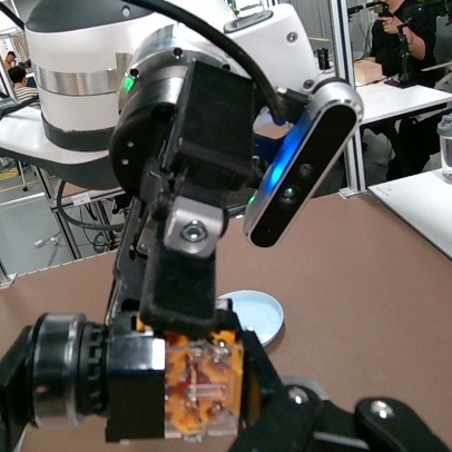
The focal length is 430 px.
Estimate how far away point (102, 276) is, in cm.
123.8
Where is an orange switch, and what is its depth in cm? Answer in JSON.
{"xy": [199, 385], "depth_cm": 13.1}
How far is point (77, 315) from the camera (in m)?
0.140
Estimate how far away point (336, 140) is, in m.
0.211
